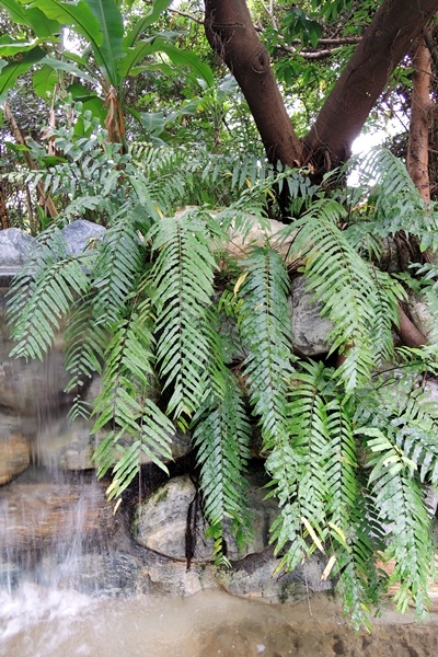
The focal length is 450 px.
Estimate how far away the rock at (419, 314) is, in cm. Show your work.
Edge pixels: (411, 295), (431, 338)
Actual size ~ 20.5 cm
Apparent size = sqrt((431 - 411)**2 + (338 - 295)**2) = 47 px
Depth = focal length * actual size / apparent size = 450 * 20.5 / 47 = 196.3 cm
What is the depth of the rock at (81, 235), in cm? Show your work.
Edge pixels: (69, 252), (103, 226)
Actual size ~ 20.3 cm
Apparent size = sqrt((103 - 69)**2 + (252 - 226)**2) = 43 px
Depth = focal length * actual size / apparent size = 450 * 20.3 / 43 = 212.4 cm
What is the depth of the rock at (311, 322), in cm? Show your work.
Edge pixels: (301, 276), (303, 354)
Actual size ~ 31.5 cm
Apparent size = sqrt((303 - 301)**2 + (354 - 276)**2) = 78 px
Depth = focal length * actual size / apparent size = 450 * 31.5 / 78 = 181.7 cm
